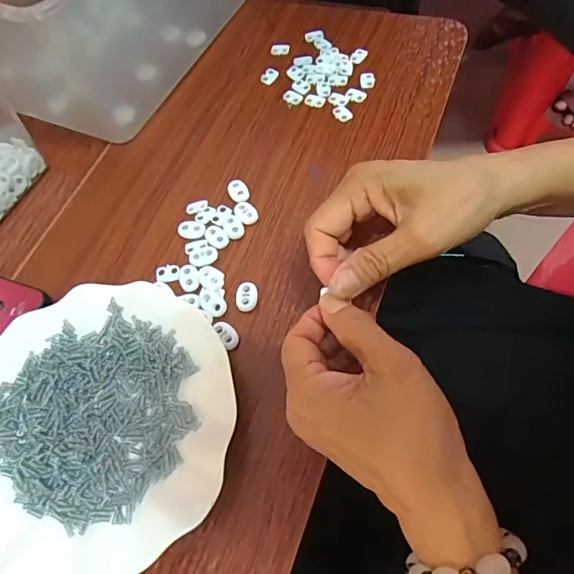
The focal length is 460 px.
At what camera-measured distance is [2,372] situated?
0.315 metres

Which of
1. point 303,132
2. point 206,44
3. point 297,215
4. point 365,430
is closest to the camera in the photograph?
point 365,430

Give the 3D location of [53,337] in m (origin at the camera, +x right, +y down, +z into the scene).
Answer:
(-0.167, 0.036, 0.325)

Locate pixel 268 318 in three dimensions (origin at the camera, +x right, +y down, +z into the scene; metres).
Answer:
(-0.013, 0.023, 0.330)

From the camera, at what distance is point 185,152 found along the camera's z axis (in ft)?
1.363

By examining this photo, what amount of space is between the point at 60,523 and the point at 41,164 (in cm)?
30.7

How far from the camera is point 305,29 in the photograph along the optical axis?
1.537ft

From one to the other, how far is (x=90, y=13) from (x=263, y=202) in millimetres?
378

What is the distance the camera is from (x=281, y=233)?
0.365 metres

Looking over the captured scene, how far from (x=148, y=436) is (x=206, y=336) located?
7.3 cm

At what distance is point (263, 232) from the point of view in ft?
1.200

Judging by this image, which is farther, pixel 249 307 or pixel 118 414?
pixel 249 307

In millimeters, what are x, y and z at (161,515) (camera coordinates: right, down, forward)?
(-72, 132, 262)

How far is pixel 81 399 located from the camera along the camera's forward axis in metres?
0.305

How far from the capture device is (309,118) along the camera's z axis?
420mm

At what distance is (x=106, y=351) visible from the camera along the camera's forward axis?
319 mm

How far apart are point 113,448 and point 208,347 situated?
0.086 m

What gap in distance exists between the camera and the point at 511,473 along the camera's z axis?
36.8 cm

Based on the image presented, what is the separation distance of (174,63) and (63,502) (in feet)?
1.366

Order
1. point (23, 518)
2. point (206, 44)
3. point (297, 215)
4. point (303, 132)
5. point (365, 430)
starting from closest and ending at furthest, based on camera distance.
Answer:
point (365, 430) < point (23, 518) < point (297, 215) < point (303, 132) < point (206, 44)

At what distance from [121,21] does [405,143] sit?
35.8cm

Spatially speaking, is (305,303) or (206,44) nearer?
(305,303)

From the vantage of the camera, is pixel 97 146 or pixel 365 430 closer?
pixel 365 430
